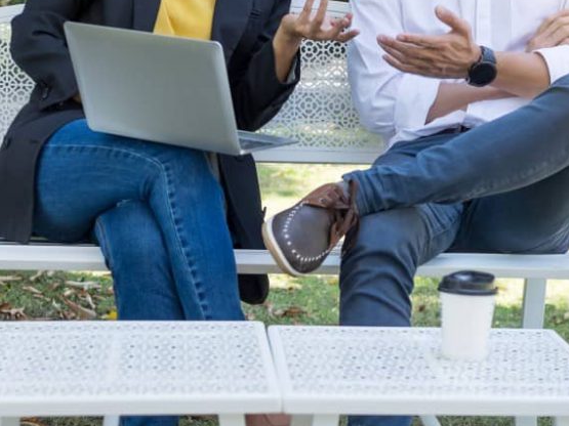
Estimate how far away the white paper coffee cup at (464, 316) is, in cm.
182.8
